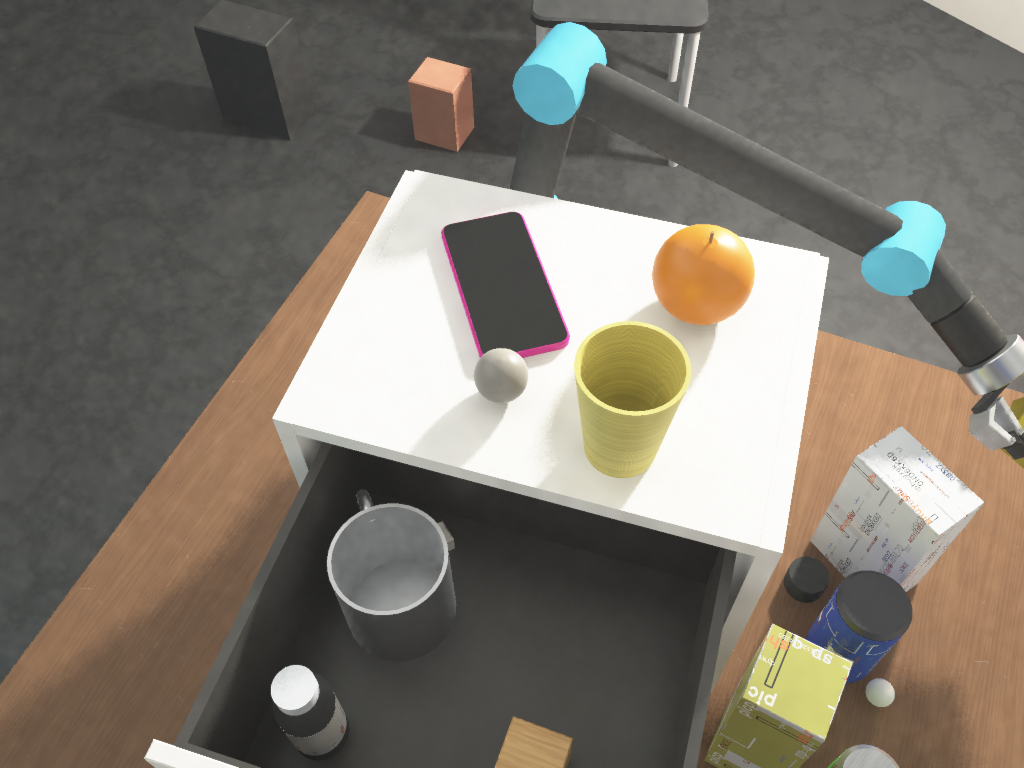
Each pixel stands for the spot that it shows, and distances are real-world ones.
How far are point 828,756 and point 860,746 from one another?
13.5cm

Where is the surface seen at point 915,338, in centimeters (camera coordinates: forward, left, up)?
(233.7, -98.9, 11.2)

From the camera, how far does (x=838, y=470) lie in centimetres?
105.9

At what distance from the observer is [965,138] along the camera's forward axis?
275.4cm

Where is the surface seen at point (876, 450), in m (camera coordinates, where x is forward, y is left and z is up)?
(0.869, -0.332, -0.061)

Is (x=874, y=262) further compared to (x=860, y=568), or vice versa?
(x=860, y=568)

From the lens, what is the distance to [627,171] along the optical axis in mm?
2692

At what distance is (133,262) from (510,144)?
3.578 feet

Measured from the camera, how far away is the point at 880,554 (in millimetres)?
909

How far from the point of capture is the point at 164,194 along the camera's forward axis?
266.1cm

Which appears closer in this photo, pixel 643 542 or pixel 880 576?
pixel 643 542

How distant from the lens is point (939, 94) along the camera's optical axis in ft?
9.412

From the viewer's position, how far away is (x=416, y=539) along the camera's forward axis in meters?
0.764

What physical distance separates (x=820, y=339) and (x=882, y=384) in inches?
3.57

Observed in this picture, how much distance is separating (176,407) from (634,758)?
1.786 m

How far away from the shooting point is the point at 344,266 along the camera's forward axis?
1243 mm

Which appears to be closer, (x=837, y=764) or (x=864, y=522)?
(x=837, y=764)
